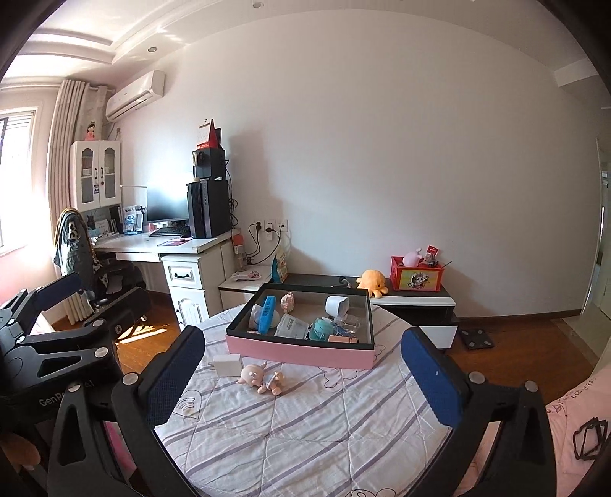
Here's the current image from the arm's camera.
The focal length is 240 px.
Input: what is distance of the point at column 134, row 108 to the camera
[m] Use a full sentence.
Output: The point at column 134, row 108 is at a depth of 1.56 metres.
Input: If you measured from the camera, how much farther would the point at column 126, row 159 be than the point at column 304, row 327? [m] Use a full sentence.
Output: Relative to the point at column 304, row 327, the point at column 126, row 159 is further back by 1.31 metres.
Input: If I'm looking through this camera, how far away is the point at column 189, row 250? [m] Use a full sentence.
Output: The depth of the point at column 189, row 250 is 1.23 metres.
